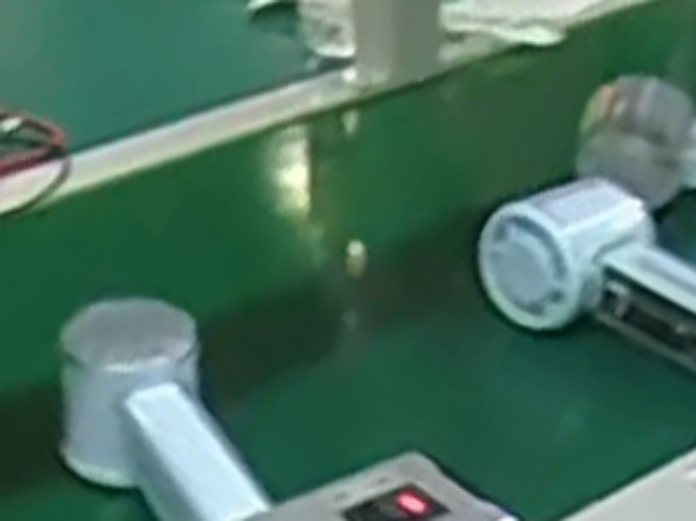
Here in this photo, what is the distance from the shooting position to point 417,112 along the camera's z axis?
41.47 inches

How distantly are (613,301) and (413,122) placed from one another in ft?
1.075

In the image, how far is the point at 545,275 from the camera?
76.8 centimetres

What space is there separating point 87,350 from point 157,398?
1.43 inches

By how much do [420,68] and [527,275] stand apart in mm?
290

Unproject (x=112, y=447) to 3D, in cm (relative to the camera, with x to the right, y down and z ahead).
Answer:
(-9.0, 7.2, 66.8)

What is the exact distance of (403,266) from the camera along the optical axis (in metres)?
1.132

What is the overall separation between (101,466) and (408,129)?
44.2 centimetres

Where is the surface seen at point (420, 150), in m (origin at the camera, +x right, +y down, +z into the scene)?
(0.043, -0.067, 1.072)

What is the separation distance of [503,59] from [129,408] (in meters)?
0.463

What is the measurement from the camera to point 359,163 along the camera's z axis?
108.6 centimetres

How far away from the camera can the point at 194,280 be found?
110.6 cm

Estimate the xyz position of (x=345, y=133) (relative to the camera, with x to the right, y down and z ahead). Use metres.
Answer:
(-0.002, -0.077, 1.077)

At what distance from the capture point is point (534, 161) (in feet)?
3.558

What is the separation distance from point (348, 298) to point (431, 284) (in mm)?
57

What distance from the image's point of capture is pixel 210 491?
617mm

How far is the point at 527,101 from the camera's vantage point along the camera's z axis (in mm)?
1051

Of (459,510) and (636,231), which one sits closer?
(459,510)

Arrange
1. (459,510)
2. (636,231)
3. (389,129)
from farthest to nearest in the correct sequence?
(389,129)
(636,231)
(459,510)

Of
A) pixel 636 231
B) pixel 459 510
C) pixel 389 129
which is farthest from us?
pixel 389 129

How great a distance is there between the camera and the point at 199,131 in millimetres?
1135
